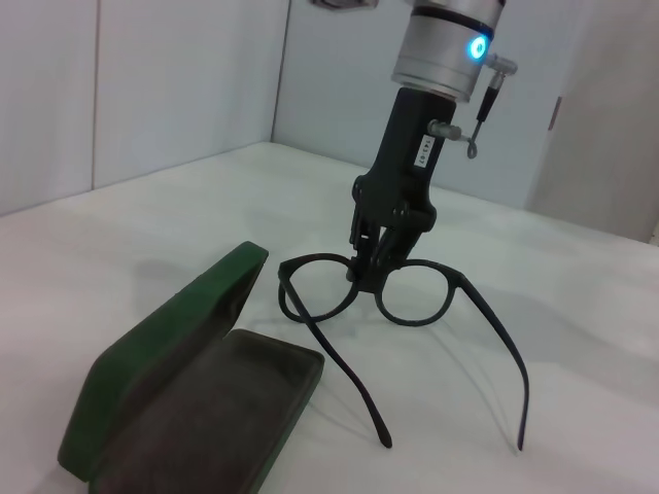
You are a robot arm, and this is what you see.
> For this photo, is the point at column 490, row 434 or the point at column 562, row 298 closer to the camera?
the point at column 490, row 434
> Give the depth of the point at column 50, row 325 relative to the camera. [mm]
403 mm
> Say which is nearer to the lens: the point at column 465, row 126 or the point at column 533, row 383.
the point at column 533, row 383
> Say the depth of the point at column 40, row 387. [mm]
346 mm
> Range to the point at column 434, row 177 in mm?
880 mm
